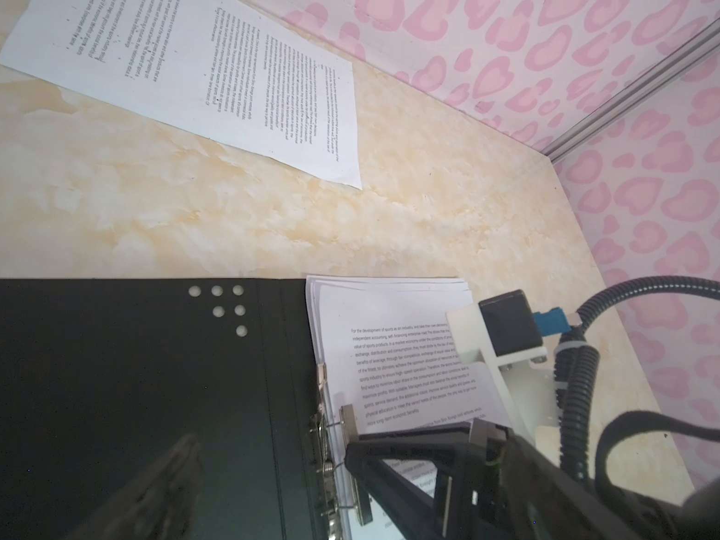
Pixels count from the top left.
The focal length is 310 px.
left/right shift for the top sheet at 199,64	Left 14.3 centimeters
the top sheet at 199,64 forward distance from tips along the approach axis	29.6 centimeters
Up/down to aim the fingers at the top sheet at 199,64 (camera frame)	Up
